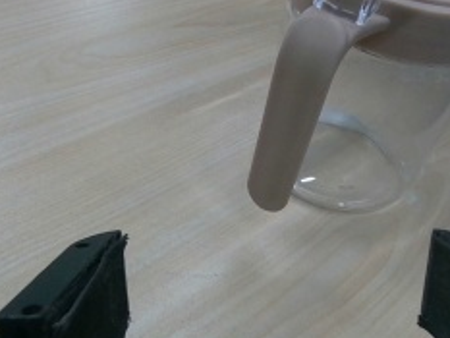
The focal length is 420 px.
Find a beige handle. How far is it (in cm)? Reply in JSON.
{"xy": [321, 35], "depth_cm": 11.7}
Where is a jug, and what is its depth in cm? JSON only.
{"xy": [340, 151], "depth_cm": 17.3}
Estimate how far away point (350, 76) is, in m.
0.147
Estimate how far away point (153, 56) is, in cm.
26.0
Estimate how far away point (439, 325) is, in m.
0.092
